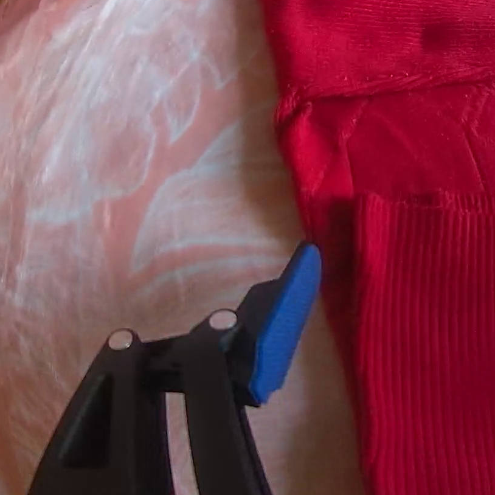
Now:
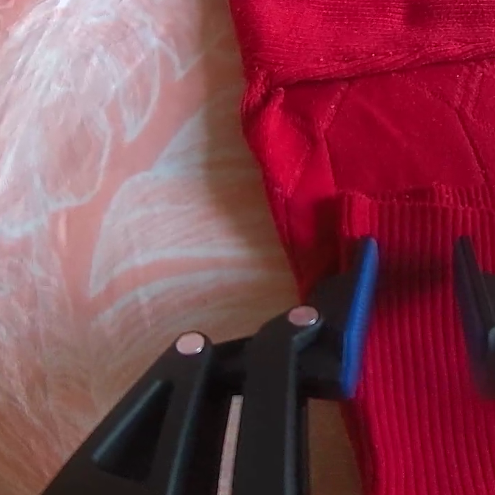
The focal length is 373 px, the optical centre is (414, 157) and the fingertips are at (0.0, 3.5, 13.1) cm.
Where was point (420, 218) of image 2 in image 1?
[425, 220]
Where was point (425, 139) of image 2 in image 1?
[433, 151]
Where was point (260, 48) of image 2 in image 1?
[292, 67]
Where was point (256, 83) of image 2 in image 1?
[288, 98]
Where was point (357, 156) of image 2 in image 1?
[374, 164]
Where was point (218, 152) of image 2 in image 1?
[253, 157]
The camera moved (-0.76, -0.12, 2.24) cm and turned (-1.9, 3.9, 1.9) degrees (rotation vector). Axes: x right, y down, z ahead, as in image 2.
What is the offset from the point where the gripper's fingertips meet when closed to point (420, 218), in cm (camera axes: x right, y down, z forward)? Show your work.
Same point in image 1: (425, 220)
Lens distortion: small
Without the rotation = (425, 220) rotated by (1.9, -3.9, -1.9) degrees = (401, 207)
Parallax in x = 401 - 420 = -19 px
Pixels from centre = 401 - 414 = -13 px
Depth = (focal length * move right - pixels from centre * move ahead) / parallax = (373 * (-0.76) - (-13) * 2.24) / (-19) = (-283.48 - (-29.12)) / (-19) = -254.36 / (-19) = 13.4 cm
Right of the camera = (x - centre x) * depth / focal length = (420 - 414) * 13.4 / 373 = 0.2 cm
Down from the camera = (y - centre y) * depth / focal length = (218 - 157) * 13.4 / 373 = 2.2 cm
Offset = (right, down, depth) - fingertips = (0.2, 2.2, 13.4) - (0.0, 3.5, 13.1) = (0.2, -1.3, 0.3) cm
Is that point where the fingertips would close? maybe
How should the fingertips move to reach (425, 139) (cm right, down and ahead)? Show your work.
Same point in image 1: (433, 151)
Lens distortion: small
Without the rotation = (433, 151) rotated by (1.9, -3.9, -1.9) degrees = (407, 138)
Parallax in x = 407 - 425 = -18 px
Pixels from centre = 407 - 414 = -7 px
Depth = (focal length * move right - pixels from centre * move ahead) / parallax = (373 * (-0.76) - (-7) * 2.24) / (-18) = (-283.48 - (-15.68)) / (-18) = -267.8 / (-18) = 14.9 cm
Right of the camera = (x - centre x) * depth / focal length = (425 - 414) * 14.9 / 373 = 0.4 cm
Down from the camera = (y - centre y) * depth / focal length = (139 - 157) * 14.9 / 373 = -0.7 cm
Offset = (right, down, depth) - fingertips = (0.4, -0.7, 14.9) - (0.0, 3.5, 13.1) = (0.4, -4.2, 1.8) cm
Is that point where the fingertips would close? no
